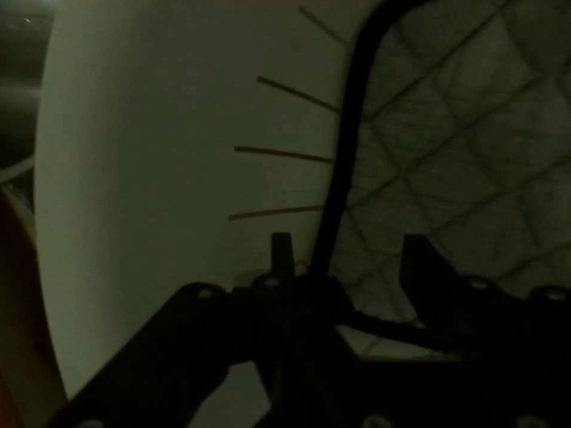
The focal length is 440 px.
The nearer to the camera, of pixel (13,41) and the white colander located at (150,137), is the white colander located at (150,137).
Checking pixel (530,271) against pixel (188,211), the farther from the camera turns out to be pixel (530,271).
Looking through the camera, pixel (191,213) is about 5.9 in away.
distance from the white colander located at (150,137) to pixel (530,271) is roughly 6.2 in
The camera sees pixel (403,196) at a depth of 7.8 in.
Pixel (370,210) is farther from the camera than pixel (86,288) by 3.1 in.
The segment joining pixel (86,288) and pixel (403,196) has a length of 5.4 in.
